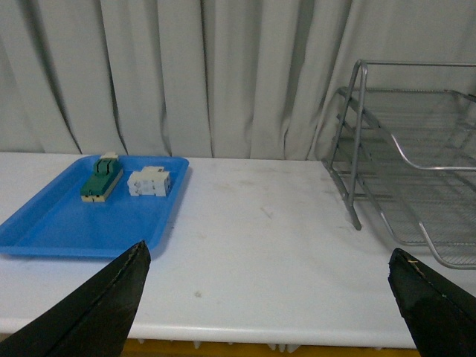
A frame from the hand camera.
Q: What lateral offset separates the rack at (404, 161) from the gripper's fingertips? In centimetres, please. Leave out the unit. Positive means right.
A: +21.9
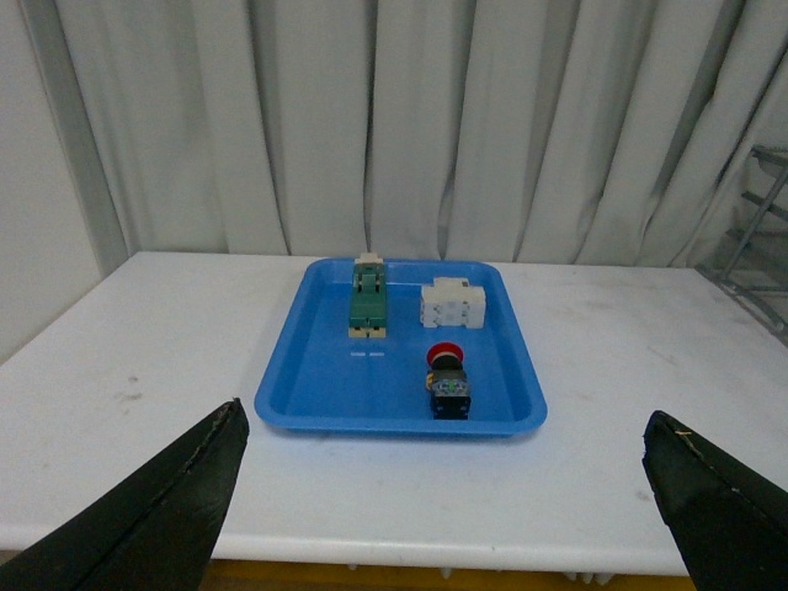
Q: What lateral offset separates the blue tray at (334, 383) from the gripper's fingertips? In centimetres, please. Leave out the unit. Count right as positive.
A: -7.0
